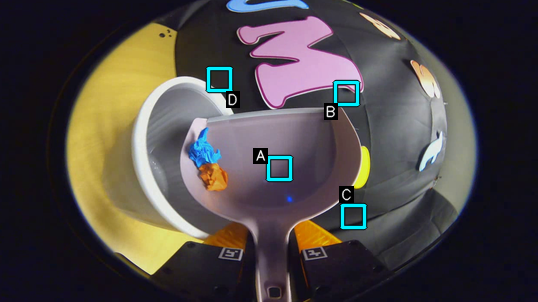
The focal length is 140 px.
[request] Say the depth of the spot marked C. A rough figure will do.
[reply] 18 inches
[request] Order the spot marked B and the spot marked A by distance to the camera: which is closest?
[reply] the spot marked A
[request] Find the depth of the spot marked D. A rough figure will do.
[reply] 14 inches
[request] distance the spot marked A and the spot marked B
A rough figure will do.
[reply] 13 inches
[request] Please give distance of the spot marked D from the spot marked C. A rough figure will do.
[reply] 31 inches
